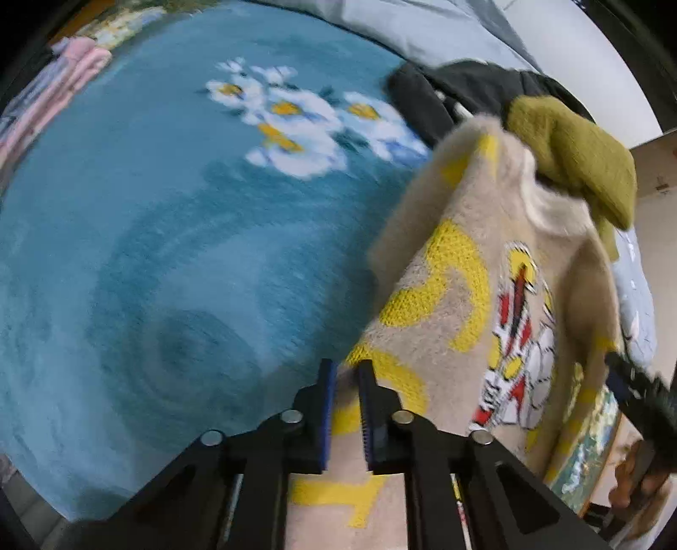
Operator: Nearer to camera: point x=486, y=97, or point x=361, y=270?
Robot: point x=361, y=270
Operator: How far off is point x=231, y=313 from whoever took this picture in centimetres? Digits only.
Robot: 15.6
Operator: which is nearer, point x=329, y=188 or point x=233, y=354
Robot: point x=233, y=354
Operator: Is it more than 8 centimetres from the camera to point x=265, y=207?
Robot: Yes.
Operator: What is the distance between the camera and point x=312, y=122 in centimetres? Digits only.
Robot: 19.6
